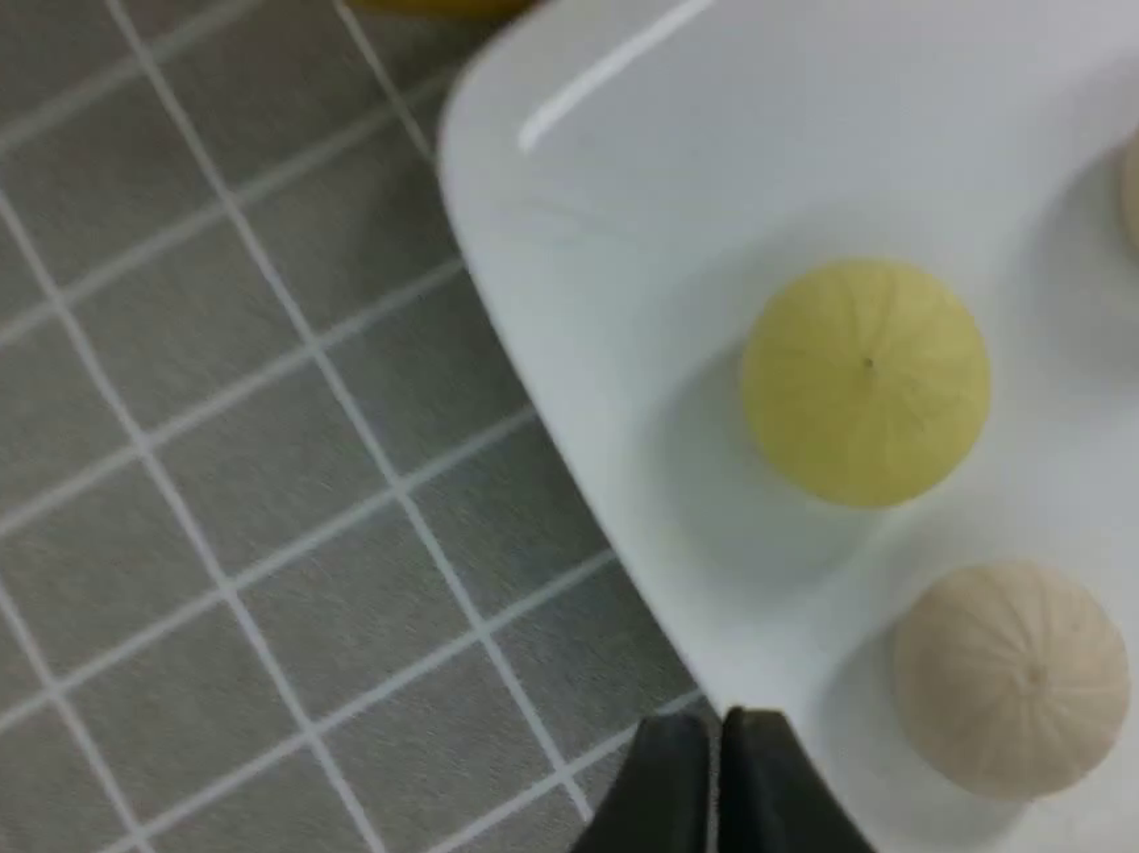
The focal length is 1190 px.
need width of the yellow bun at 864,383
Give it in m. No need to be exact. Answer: 0.05
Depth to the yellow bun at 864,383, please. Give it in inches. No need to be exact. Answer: 10
